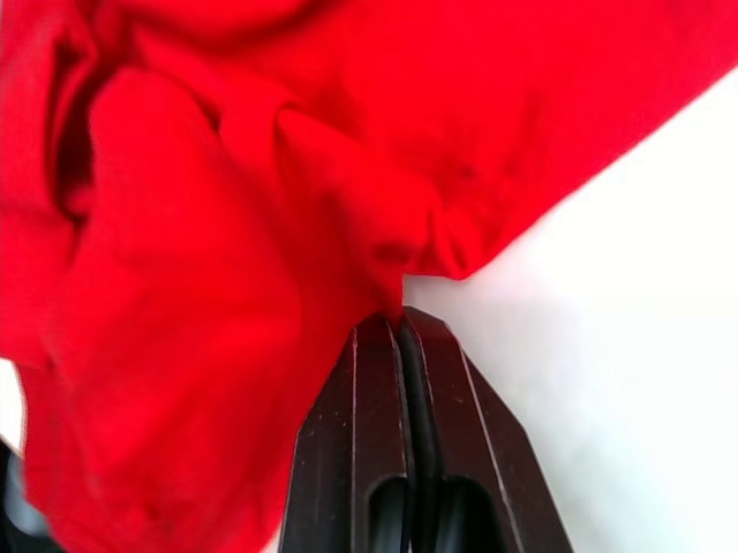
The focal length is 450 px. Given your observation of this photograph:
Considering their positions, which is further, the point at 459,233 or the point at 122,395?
the point at 122,395

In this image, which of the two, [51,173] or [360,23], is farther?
[51,173]

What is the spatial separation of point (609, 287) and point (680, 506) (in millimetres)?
42

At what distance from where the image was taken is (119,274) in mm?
113

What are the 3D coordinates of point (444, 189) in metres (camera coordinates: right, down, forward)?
(0.015, -0.017, 0.089)

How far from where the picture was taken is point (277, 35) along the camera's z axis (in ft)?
0.31

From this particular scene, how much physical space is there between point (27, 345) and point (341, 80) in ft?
0.41

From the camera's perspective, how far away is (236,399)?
0.10 metres

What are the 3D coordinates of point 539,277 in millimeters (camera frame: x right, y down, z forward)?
(34, 0, 88)

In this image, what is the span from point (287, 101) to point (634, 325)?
0.08m

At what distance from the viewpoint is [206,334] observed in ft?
0.35

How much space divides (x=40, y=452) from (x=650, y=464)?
6.76 inches

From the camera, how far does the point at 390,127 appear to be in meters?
0.09

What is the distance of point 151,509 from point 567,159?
0.429 ft

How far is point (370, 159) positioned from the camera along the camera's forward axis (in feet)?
0.29

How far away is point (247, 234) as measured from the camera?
10.1cm

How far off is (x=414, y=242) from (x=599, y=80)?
0.04m

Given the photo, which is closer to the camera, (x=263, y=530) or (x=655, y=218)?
(x=655, y=218)

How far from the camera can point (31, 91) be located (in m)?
0.12

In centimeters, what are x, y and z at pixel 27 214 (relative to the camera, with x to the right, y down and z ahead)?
(-9.9, -1.8, 12.9)

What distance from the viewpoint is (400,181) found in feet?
0.29
